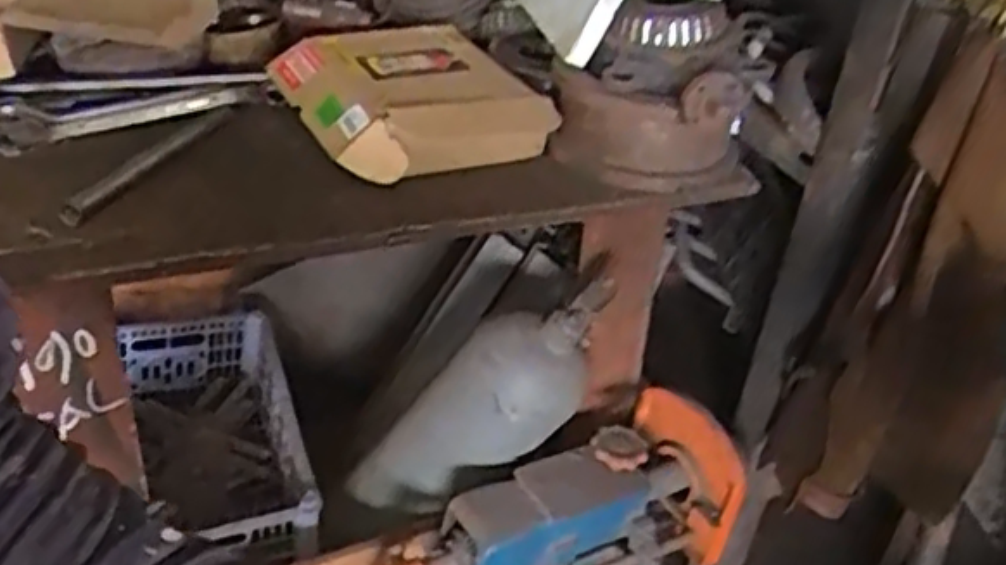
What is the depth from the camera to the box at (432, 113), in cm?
112.1
